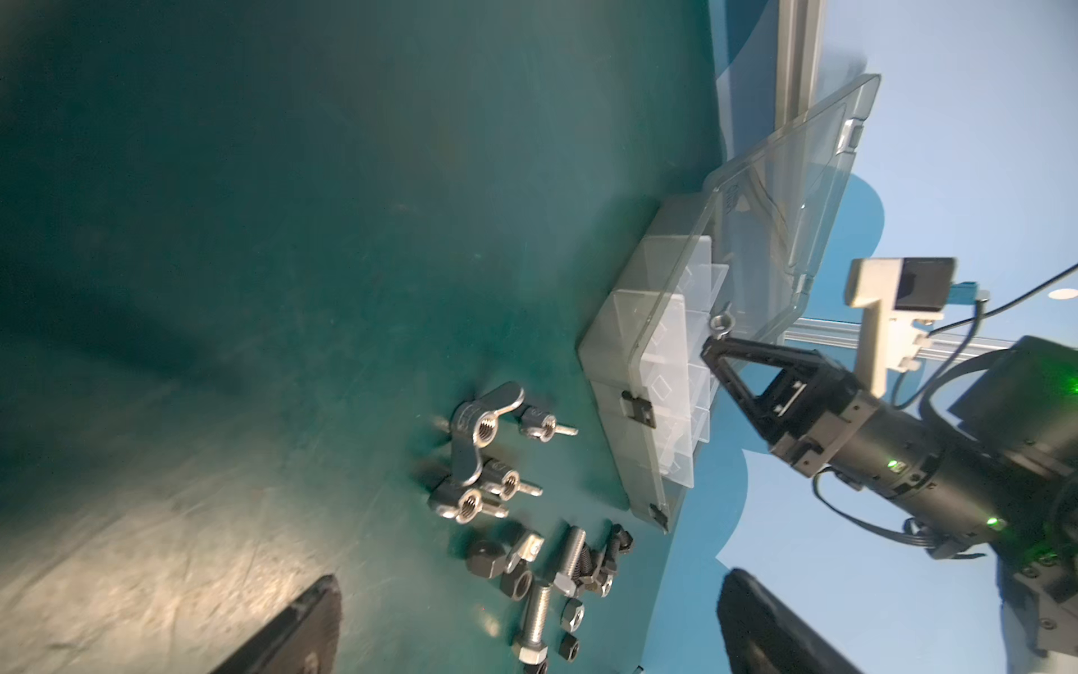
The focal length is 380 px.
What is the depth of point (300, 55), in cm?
10.9
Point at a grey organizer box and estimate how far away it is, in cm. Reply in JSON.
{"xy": [634, 356], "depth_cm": 24.8}
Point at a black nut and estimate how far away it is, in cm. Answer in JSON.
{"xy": [484, 551], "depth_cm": 21.4}
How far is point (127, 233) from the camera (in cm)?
8.9
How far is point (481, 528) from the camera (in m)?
0.224
